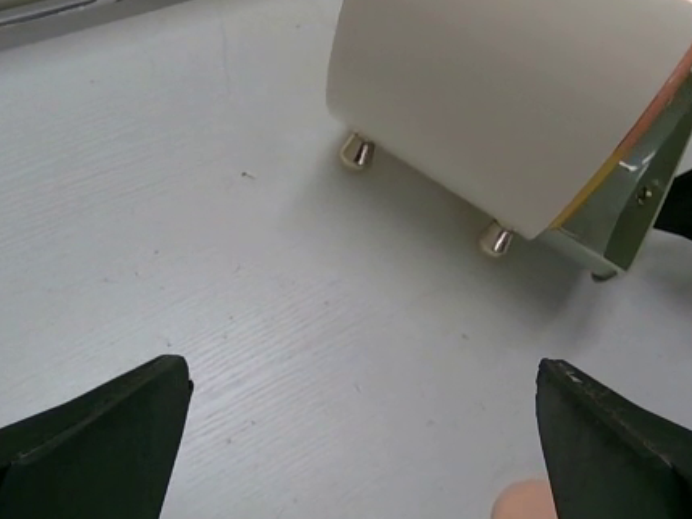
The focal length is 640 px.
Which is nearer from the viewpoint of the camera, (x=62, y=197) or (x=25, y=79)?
(x=62, y=197)

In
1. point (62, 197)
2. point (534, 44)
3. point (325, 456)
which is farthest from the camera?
point (62, 197)

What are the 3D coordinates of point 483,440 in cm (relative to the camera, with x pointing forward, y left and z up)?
(42.3, -9.4, -12.4)

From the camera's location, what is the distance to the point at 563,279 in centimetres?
49.5

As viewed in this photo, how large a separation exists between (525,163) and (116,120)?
29.8cm

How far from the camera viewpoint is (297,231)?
466 mm

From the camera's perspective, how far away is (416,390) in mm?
430

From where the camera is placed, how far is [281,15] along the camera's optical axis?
556 millimetres

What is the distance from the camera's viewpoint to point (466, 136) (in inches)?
14.33

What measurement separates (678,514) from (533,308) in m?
0.417

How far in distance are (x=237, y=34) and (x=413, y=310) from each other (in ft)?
0.892

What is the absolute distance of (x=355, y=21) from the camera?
13.77 inches

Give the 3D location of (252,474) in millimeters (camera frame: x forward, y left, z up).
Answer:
(385, 57, -133)

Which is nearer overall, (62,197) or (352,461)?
(352,461)

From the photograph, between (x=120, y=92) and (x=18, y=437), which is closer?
(x=18, y=437)

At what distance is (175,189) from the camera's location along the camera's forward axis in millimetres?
461

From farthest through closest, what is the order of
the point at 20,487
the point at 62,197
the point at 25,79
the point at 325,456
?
1. the point at 25,79
2. the point at 62,197
3. the point at 325,456
4. the point at 20,487

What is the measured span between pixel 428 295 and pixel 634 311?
0.176 meters

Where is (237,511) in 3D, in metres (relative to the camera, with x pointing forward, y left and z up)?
(0.374, 0.065, -0.151)

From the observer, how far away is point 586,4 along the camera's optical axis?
0.297 metres

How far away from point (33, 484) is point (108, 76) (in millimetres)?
459

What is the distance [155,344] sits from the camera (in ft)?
1.342

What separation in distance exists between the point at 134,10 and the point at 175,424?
468 mm
